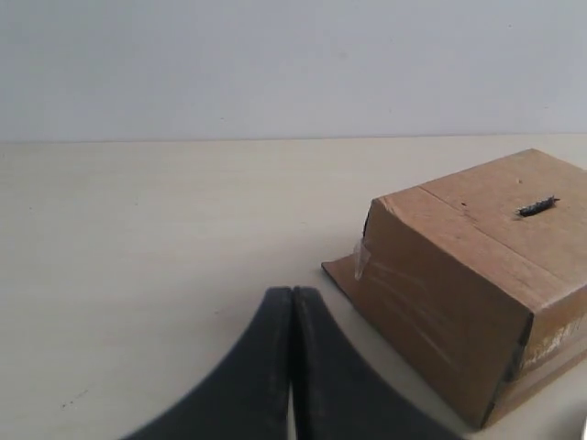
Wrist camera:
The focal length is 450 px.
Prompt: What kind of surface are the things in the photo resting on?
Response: They are on a plain, pale, flat surface like a tabletop.

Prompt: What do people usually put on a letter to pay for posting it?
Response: A postage stamp

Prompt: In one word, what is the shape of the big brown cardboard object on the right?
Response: Cuboid

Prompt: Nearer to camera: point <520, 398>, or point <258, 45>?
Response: point <520, 398>

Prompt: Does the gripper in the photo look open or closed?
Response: The gripper looks closed, with its dark tips together.

